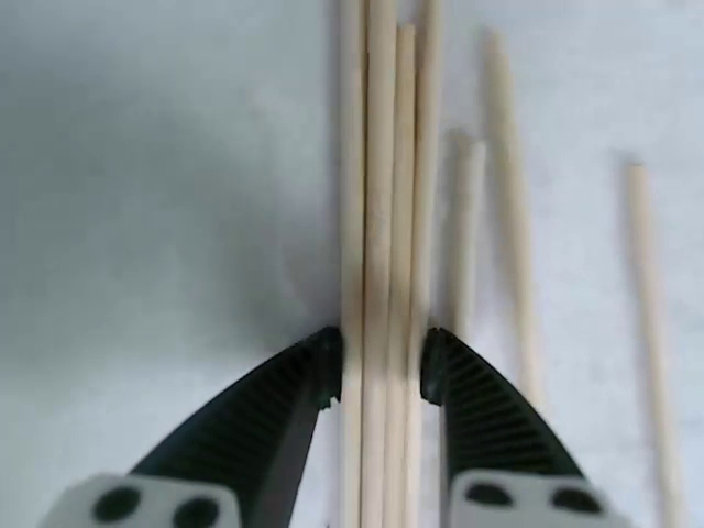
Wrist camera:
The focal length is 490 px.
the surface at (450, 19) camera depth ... 12.0 centimeters
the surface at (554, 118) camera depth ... 12.9 centimeters
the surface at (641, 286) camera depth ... 14.3 centimeters
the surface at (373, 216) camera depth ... 12.9 centimeters
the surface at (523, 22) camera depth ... 12.2 centimeters
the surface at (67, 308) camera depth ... 12.2 centimeters
